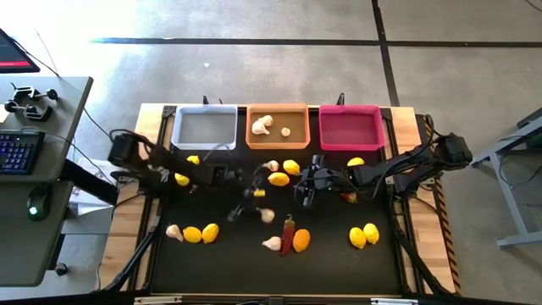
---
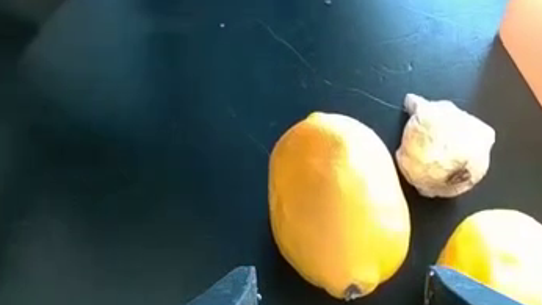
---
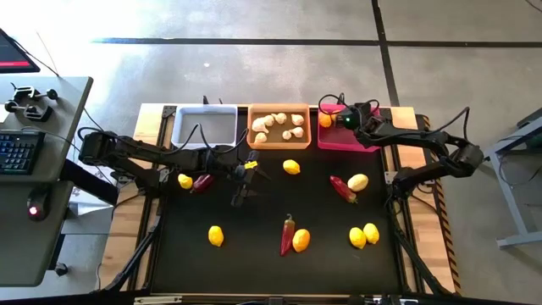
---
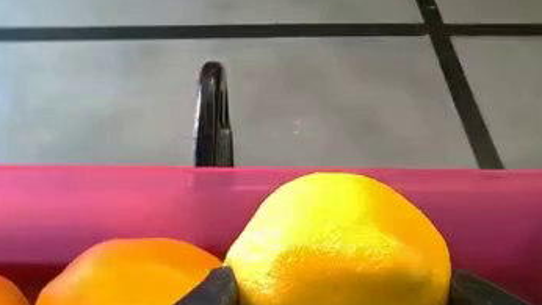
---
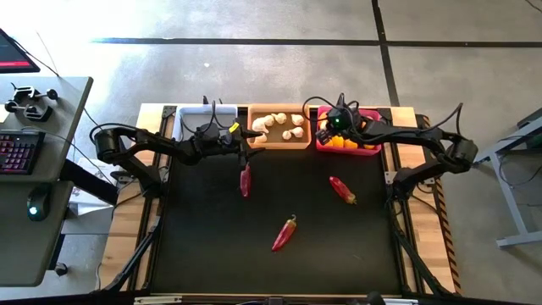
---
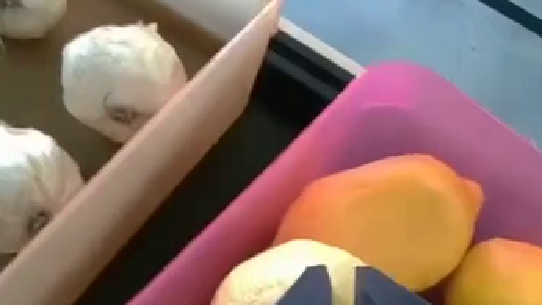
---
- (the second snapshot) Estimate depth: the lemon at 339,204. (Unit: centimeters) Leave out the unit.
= 17.3
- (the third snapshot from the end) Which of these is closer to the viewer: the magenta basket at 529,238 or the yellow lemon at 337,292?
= yellow lemon
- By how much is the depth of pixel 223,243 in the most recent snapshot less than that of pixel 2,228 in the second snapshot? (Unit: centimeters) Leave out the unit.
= 6.3
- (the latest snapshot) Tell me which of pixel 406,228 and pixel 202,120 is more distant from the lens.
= pixel 202,120
